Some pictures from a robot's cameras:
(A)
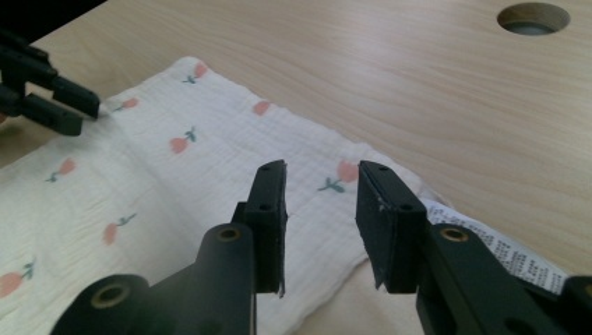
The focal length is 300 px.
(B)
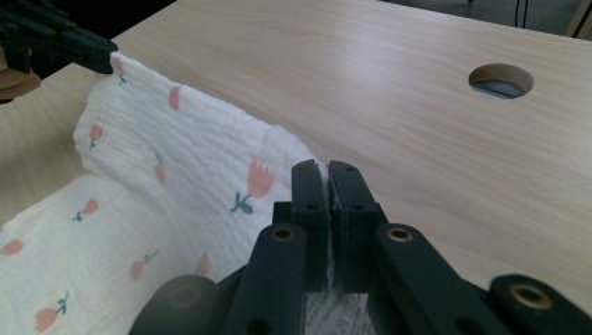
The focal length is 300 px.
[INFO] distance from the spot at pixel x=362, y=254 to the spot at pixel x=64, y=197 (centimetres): 33.0
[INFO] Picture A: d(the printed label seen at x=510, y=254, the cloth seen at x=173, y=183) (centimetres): 21.2
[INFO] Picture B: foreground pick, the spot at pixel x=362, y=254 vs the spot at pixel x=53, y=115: spot at pixel x=362, y=254
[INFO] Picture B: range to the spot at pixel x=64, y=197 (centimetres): 29.8
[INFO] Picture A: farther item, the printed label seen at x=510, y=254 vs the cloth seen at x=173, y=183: cloth
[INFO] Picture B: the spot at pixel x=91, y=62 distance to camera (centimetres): 25.5
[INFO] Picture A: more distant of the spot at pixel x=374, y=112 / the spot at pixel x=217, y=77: spot at pixel x=217, y=77
